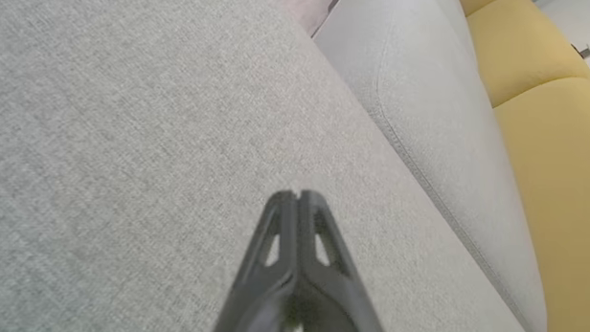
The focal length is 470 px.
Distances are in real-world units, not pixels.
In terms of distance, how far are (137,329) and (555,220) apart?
109.0 cm

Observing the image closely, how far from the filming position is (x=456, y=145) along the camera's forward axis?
27.93 inches

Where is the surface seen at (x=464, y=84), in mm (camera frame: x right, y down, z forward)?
(369, -179, 1025)

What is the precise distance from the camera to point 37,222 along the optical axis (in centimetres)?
13.5

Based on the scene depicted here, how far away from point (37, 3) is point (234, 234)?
4.53 inches

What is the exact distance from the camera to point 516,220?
82.6 cm

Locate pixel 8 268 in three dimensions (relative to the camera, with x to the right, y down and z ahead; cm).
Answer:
(-7.7, 2.8, 12.4)

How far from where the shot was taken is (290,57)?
326 millimetres

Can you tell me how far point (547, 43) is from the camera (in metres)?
1.76

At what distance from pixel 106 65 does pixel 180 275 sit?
8.7cm

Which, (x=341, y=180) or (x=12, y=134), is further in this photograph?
(x=341, y=180)

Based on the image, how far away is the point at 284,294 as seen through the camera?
0.07 m

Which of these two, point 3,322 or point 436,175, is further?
point 436,175

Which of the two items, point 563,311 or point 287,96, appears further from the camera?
point 563,311

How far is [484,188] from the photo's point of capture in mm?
737

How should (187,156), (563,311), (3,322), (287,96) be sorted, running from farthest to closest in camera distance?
(563,311), (287,96), (187,156), (3,322)

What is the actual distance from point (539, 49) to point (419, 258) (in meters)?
1.71

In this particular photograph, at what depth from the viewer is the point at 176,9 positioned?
24.0cm

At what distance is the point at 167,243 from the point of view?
0.545 feet

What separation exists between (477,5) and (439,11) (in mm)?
1433

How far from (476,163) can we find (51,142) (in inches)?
27.95

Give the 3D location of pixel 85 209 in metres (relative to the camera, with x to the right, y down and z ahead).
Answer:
(-0.066, 0.014, 0.148)

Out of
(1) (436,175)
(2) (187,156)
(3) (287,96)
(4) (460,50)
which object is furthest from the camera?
(4) (460,50)
